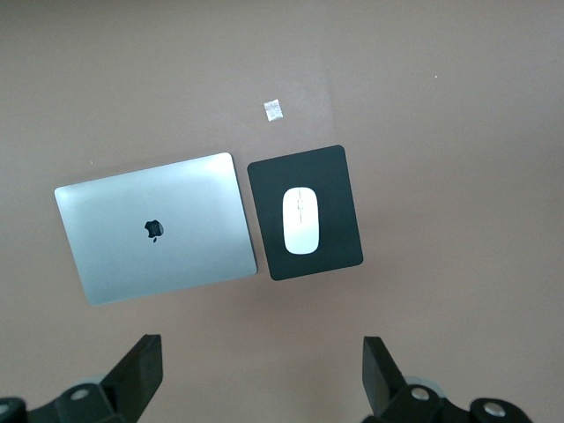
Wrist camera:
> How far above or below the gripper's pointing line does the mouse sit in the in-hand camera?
up 29 mm
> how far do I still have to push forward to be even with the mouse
406 mm
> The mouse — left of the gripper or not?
nope
